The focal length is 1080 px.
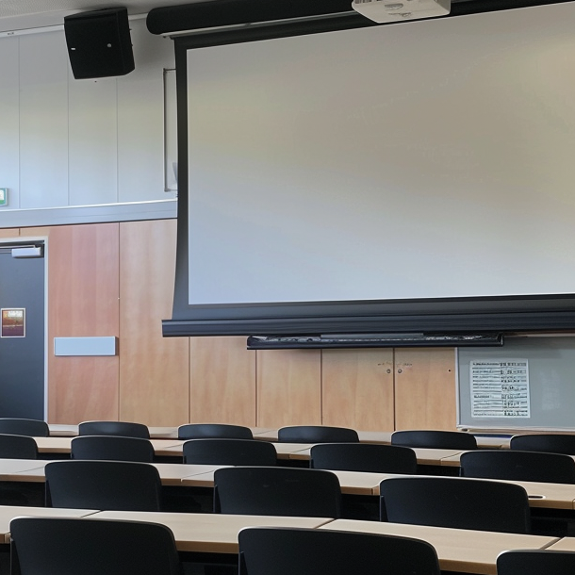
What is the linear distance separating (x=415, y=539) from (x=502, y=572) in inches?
8.3

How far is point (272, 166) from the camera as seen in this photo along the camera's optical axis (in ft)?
29.6

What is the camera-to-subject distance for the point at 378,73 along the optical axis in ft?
28.3

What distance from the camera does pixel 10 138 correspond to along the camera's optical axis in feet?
34.5

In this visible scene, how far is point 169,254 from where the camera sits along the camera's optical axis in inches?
383

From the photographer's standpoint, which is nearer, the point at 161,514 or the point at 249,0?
the point at 161,514

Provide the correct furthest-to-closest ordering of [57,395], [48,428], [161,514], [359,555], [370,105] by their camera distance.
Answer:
[57,395]
[370,105]
[48,428]
[161,514]
[359,555]

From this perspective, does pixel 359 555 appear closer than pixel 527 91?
Yes

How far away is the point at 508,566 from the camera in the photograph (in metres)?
2.31

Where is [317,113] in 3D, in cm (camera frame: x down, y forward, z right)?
(-142, 886, 24)

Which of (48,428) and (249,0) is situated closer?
(48,428)

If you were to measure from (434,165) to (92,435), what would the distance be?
12.5 ft

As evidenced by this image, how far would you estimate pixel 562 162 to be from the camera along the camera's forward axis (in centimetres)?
799

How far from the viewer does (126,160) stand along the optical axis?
9.92 meters

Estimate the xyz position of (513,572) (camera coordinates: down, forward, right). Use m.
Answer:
(0.61, 2.31, 0.48)

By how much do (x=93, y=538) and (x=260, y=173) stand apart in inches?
259

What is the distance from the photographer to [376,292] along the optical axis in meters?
8.55

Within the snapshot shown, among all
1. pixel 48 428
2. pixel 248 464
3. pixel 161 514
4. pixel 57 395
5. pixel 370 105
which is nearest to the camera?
pixel 161 514

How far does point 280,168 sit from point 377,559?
672 centimetres

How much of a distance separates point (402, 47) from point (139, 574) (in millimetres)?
6509

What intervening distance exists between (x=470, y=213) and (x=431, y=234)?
35 centimetres

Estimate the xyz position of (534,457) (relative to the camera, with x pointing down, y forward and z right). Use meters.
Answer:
(0.76, 4.83, 1.10)

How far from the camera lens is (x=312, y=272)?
28.9 feet
